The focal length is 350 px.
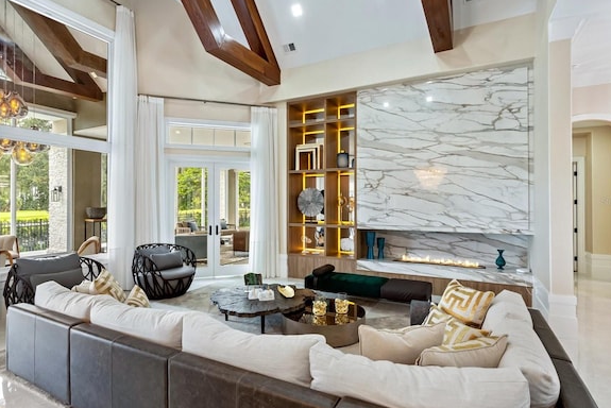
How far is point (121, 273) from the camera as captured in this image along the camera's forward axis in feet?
17.8

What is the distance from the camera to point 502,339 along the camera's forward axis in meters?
1.53

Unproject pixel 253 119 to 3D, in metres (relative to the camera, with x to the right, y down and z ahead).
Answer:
(-0.96, -1.56, 6.50)

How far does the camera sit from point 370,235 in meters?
5.98

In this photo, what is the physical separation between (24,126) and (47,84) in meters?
0.76

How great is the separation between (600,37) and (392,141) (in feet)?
8.85

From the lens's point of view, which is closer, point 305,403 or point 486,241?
point 305,403

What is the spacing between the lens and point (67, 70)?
5082 millimetres

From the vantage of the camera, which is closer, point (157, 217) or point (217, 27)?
point (217, 27)

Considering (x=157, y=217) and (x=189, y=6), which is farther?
(x=157, y=217)

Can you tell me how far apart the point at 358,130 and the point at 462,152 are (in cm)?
164

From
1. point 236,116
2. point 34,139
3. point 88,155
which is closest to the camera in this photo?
point 34,139

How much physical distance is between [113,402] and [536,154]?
513 cm

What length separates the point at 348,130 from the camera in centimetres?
658

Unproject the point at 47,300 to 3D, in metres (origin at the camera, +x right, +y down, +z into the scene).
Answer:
(-1.79, 0.66, 2.44)

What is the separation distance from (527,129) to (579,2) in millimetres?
1815

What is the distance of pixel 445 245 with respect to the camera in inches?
225

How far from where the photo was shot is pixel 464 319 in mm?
2379

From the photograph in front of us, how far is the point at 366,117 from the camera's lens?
5777mm

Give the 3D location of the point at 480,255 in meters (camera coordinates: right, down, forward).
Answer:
(2.70, 0.79, 5.49)

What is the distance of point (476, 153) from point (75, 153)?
586 cm

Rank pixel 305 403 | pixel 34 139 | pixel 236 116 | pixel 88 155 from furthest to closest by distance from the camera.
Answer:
pixel 236 116
pixel 88 155
pixel 34 139
pixel 305 403

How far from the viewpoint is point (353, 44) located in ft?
18.5
